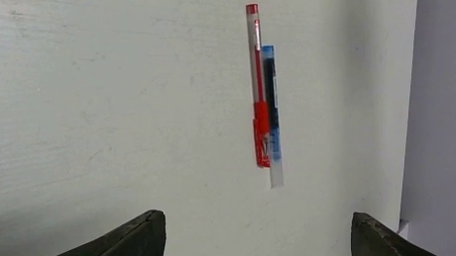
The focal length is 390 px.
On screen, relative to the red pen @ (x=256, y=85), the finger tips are lower.
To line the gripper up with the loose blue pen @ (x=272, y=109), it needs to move 0.006 m to the right.
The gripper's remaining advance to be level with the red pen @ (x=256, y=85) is 0.208 m.
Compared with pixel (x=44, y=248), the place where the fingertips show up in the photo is higher.
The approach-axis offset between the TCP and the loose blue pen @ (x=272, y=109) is 0.206 m.
